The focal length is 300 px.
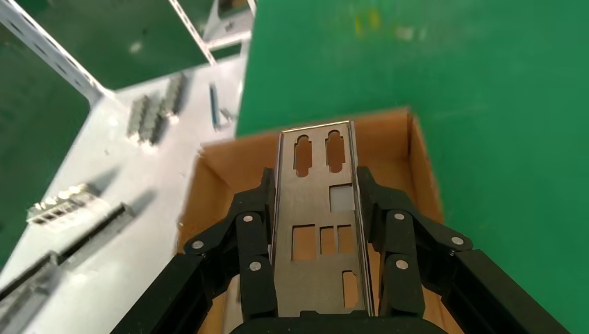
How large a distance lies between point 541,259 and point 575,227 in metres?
0.035

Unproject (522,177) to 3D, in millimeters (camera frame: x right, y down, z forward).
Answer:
(180, 6, 237)

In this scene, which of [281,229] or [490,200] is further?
[490,200]

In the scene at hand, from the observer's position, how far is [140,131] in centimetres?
60.0

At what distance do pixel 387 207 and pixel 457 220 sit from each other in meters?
0.143

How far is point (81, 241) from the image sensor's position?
0.452 metres

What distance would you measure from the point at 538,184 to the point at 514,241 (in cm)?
5.3

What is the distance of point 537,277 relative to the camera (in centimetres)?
20.1

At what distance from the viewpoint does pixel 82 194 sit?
0.539m

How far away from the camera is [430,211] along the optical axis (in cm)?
22.0

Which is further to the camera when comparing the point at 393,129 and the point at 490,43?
the point at 490,43

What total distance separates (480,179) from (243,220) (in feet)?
0.704

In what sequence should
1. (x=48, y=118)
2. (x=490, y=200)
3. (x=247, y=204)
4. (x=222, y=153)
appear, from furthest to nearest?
(x=48, y=118) > (x=222, y=153) > (x=490, y=200) > (x=247, y=204)

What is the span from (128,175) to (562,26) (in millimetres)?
646

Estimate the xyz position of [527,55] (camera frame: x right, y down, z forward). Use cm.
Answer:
(22.9, -11.4, 29.5)

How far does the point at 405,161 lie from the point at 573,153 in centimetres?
12.5

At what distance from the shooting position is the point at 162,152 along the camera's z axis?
560 mm

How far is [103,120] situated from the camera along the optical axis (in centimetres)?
68.4

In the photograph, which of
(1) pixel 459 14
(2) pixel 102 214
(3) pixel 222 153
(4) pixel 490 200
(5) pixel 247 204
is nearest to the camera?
(5) pixel 247 204

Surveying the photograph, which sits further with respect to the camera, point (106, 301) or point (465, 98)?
point (106, 301)

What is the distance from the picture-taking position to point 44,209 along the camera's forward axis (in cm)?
54.2

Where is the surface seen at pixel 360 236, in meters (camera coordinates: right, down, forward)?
(0.030, 0.030, 0.141)

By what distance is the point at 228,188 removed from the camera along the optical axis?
12.61 inches
